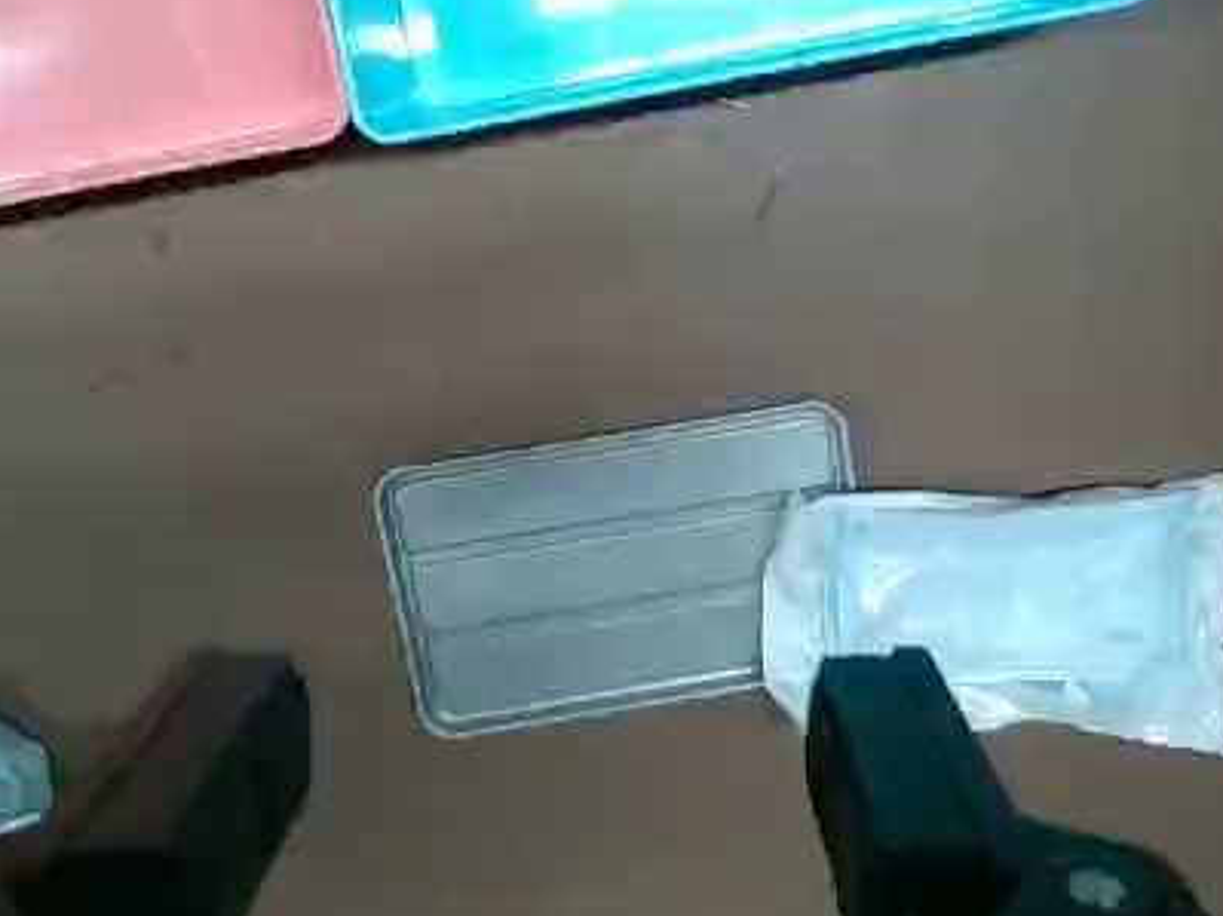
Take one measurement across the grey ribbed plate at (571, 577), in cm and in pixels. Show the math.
Real size ≈ 14.3 cm
Edge pixels: (606, 435), (650, 701)
Apparent size = sqrt((650 - 606)^2 + (701 - 435)^2) = 270 px
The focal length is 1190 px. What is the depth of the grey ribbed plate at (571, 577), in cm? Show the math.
Depth = focal length * real size / apparent size = 1190 * 14.3 / 270 = 63.0 cm
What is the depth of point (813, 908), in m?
0.63
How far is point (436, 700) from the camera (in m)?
0.61
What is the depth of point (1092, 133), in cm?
56.6
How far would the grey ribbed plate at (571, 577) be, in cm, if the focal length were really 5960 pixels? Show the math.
Depth = focal length * real size / apparent size = 5960 * 14.3 / 270 = 315.7 cm
